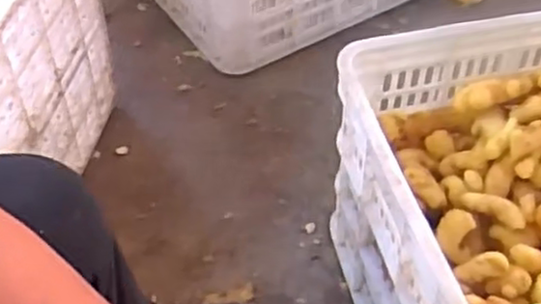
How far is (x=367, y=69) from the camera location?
0.755 m

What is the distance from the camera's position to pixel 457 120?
0.807 m

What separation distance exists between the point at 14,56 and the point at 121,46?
1.468 ft

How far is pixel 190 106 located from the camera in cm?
108.5

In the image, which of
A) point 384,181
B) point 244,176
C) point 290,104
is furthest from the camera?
point 290,104

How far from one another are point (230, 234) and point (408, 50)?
1.127 feet

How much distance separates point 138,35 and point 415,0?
20.02 inches

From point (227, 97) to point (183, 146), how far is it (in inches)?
4.81

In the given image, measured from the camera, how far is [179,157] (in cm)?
100.9

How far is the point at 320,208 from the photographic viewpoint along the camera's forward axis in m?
0.933

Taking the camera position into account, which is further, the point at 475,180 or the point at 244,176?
the point at 244,176

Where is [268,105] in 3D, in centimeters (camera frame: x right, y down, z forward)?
(-0.5, -7.5, 109.3)

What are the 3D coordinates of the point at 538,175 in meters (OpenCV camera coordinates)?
(0.276, 0.022, 0.744)

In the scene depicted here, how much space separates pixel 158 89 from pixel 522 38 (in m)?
0.564

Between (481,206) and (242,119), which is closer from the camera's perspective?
(481,206)

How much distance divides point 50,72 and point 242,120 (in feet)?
1.081

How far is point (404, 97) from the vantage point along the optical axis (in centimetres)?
81.1

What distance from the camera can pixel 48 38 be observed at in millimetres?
802

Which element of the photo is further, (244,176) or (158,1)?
(158,1)

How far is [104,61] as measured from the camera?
3.318 ft

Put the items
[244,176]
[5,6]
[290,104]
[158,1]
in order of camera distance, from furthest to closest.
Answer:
[158,1]
[290,104]
[244,176]
[5,6]

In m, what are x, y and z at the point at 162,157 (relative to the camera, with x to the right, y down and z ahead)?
(-0.159, 0.008, 1.011)

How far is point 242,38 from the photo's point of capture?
111.1 cm
